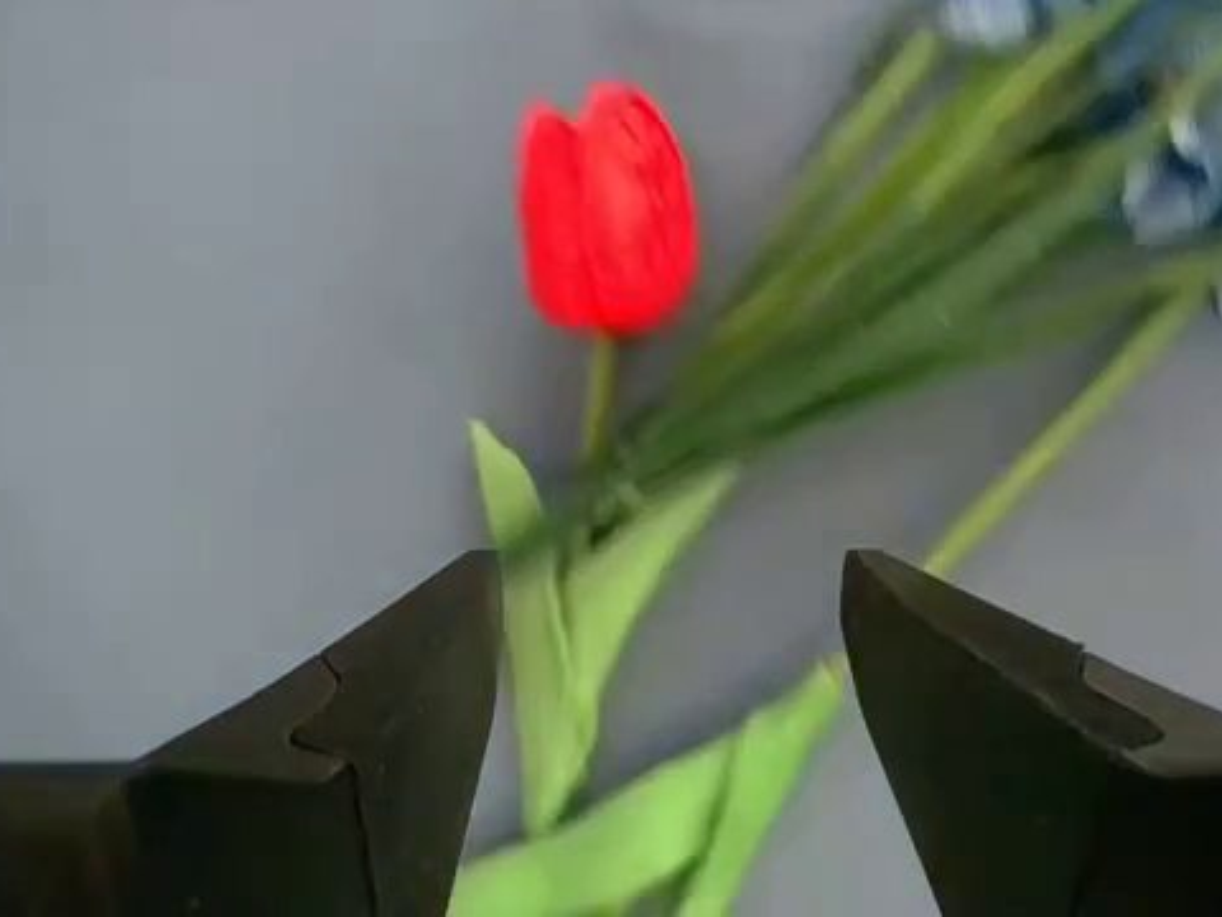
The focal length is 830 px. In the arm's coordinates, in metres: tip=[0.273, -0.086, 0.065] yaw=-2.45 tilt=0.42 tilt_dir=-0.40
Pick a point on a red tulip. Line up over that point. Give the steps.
Red tulip: pixel (607, 205)
Where the gripper would land: (731, 540)
Gap right in the picture ≈ -0.022 m
Gap up in the picture ≈ 0.065 m
Picture right, in the arm's axes = (cos(yaw), sin(yaw)) = (cos(-2.45), sin(-2.45)) = (-0.770, -0.638)
Picture up, in the arm's axes = (-sin(yaw), cos(yaw)) = (0.638, -0.770)
Move = gap right × picture right + gap up × picture up = -0.022 × (-0.770, -0.638) + 0.065 × (0.638, -0.770) = (0.058, -0.036) m
Target = tip + move = (0.273, -0.086) + (0.058, -0.036) = (0.331, -0.122) m
Distance to move = √(0.058² + (-0.036)²) = 0.068 m
Lined up before moving (within 0.02 m)? 0.068 ≥ 0.02, so no
